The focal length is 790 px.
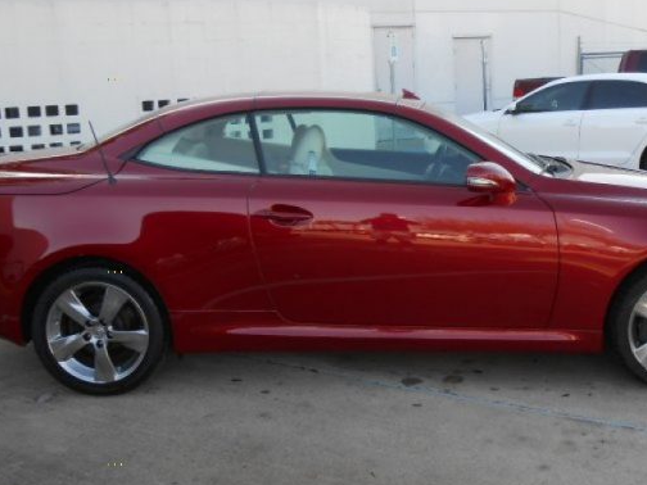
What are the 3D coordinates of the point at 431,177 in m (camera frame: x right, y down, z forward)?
(0.55, -0.33, 3.97)

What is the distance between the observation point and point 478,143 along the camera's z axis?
3.99 meters

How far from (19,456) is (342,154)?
2073mm

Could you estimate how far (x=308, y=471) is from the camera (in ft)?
11.2

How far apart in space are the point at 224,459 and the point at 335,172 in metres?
1.48

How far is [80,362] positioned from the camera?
165 inches

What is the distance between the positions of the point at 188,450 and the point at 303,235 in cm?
113

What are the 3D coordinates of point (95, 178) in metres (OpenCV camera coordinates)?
(-1.15, -0.32, 4.06)

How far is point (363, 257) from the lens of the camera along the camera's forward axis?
153 inches

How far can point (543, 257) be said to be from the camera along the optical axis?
3.82 m

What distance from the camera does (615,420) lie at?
12.2 feet

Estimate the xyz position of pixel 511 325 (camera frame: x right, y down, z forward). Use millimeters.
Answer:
(950, 417, 3957)

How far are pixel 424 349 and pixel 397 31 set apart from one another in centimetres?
1423

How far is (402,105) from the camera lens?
4150 mm

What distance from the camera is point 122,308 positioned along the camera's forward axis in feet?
13.4

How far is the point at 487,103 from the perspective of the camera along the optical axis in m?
18.7

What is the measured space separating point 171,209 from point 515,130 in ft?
21.9

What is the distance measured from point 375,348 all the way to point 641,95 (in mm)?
6838
